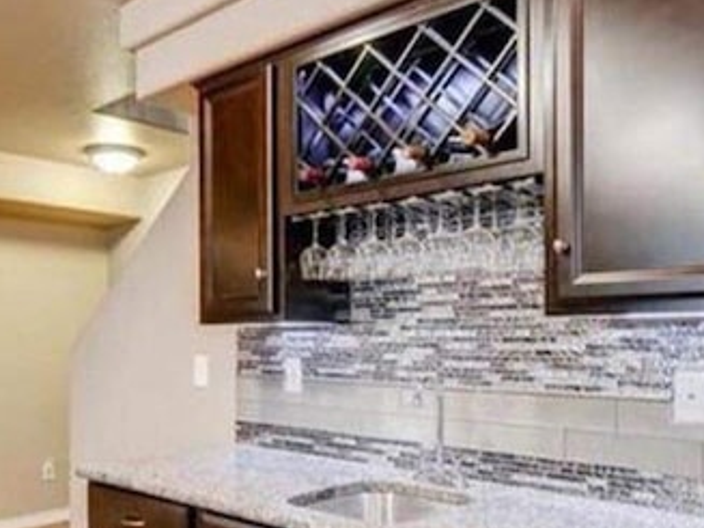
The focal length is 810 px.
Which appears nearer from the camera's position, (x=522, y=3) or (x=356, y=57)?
(x=522, y=3)

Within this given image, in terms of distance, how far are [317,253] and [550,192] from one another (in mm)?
813

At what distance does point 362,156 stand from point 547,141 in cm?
55

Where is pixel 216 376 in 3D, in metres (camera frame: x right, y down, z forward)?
(-0.52, 0.43, 3.00)

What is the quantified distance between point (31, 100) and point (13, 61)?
50 centimetres

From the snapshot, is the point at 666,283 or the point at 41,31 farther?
the point at 41,31

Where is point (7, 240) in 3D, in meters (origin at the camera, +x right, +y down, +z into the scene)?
(-2.32, -0.16, 5.26)

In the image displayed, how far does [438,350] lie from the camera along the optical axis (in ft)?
7.77

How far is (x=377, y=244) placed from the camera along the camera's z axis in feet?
7.75

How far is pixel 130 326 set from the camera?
3.41 metres

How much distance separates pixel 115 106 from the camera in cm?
390

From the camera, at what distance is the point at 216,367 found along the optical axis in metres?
3.00

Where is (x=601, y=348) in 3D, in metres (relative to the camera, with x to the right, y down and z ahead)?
(0.60, 0.21, 2.04)

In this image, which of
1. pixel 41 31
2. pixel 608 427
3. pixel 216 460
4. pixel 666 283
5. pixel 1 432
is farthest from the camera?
pixel 1 432

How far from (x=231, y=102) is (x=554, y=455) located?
1.43m

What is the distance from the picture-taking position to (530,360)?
2.17 metres

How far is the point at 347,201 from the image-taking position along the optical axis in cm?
221

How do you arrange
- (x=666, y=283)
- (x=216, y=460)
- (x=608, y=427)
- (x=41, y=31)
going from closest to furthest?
(x=666, y=283), (x=608, y=427), (x=216, y=460), (x=41, y=31)

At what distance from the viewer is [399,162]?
2.13 meters

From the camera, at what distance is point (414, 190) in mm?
2072

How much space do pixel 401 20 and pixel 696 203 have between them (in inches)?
35.4

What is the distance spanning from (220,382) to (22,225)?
9.99ft

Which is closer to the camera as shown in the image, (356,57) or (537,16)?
(537,16)
